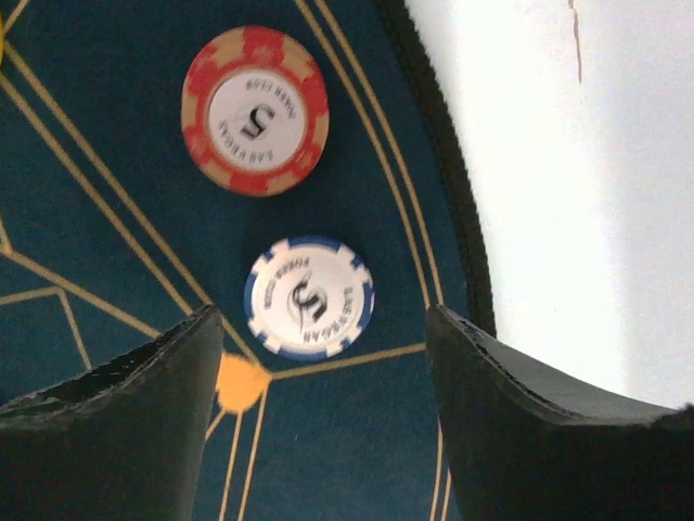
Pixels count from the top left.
Of pixel (376, 368) and pixel (251, 295), which one is farther from the camera? Pixel (376, 368).
How far is pixel (526, 149) from where the picture was taken? [millimetres] ~156 mm.
What's the depth of pixel (40, 329) in this frame? [millimetres] ~147 mm.
